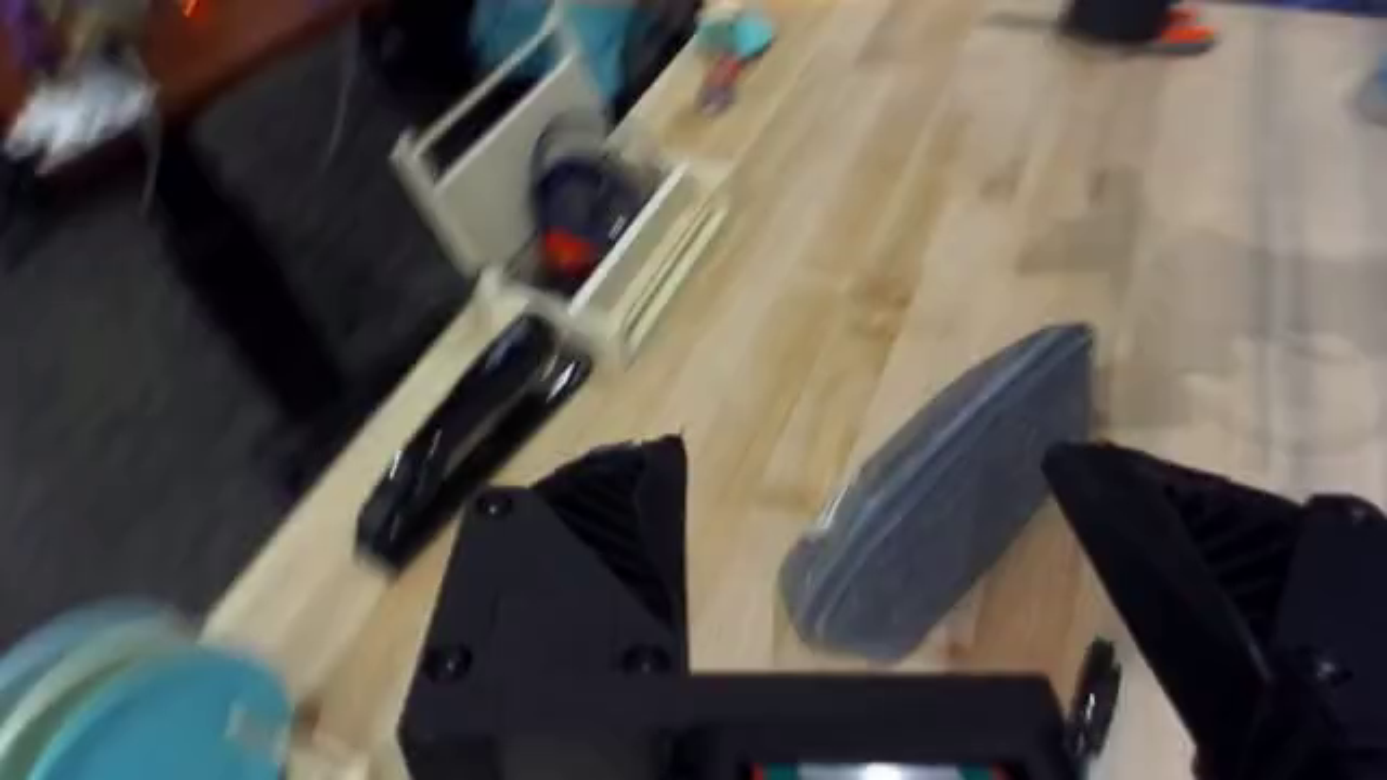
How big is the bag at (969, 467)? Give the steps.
Actual size ~ 22.6 cm
Edge pixels: (808, 645), (1094, 331)
Size in pixels = sqrt((1094 - 808)**2 + (645 - 331)**2) = 425 px
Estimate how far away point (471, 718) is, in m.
0.10
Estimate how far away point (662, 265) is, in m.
0.59
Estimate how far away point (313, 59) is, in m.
2.72
